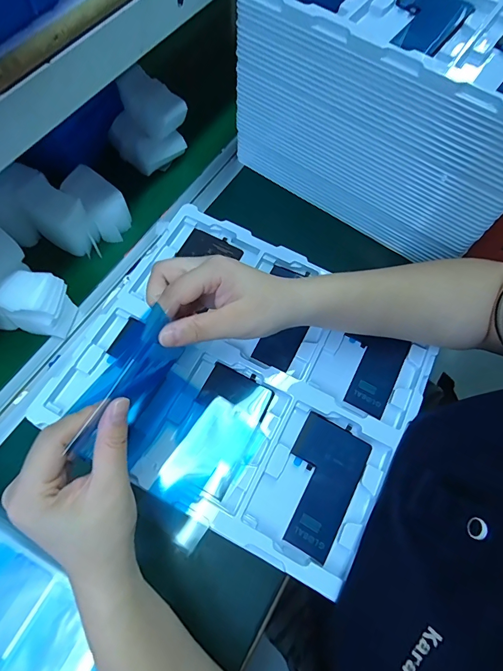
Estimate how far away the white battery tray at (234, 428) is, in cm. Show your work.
Opposite edges: (54, 360), (363, 530)
True size ≈ 34.7 cm
Size in the image = √((363 - 54)² + (530 - 360)²) = 353 px
Focal length ≈ 370 px
Distance from the camera = focal length × true size / size in the image = 370 × 34.7 / 353 = 36.4 cm
